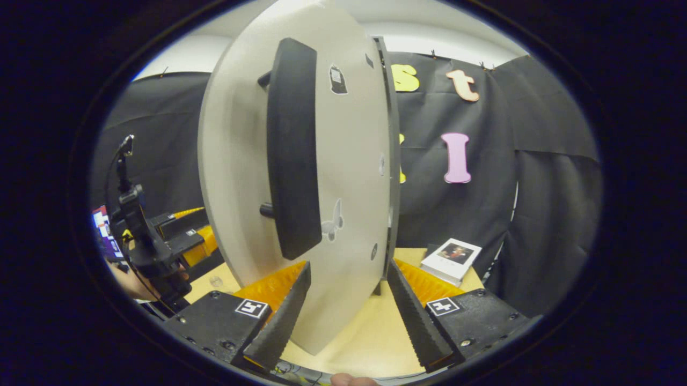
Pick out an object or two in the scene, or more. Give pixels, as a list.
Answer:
- table (370, 338)
- book (451, 257)

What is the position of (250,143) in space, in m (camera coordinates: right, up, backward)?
(-0.063, 0.041, -0.098)

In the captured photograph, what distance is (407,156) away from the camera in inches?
30.83

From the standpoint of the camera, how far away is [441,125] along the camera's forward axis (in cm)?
71.3

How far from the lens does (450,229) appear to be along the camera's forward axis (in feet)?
2.517

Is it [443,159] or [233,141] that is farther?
[443,159]

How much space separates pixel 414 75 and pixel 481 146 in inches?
23.53

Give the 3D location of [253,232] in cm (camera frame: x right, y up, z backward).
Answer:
(-6.5, -2.8, -10.6)

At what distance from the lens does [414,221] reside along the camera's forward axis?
2.668 feet

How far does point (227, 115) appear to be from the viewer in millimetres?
78

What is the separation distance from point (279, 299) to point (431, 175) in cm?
85.0

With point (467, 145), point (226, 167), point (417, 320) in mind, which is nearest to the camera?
point (417, 320)

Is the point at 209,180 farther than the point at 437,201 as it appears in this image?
No

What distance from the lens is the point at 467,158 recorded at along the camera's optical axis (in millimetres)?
698

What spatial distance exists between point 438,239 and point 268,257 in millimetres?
897

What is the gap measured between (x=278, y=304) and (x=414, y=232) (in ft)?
2.816

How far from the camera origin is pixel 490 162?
652mm

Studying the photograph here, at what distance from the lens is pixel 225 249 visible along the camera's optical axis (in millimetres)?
88
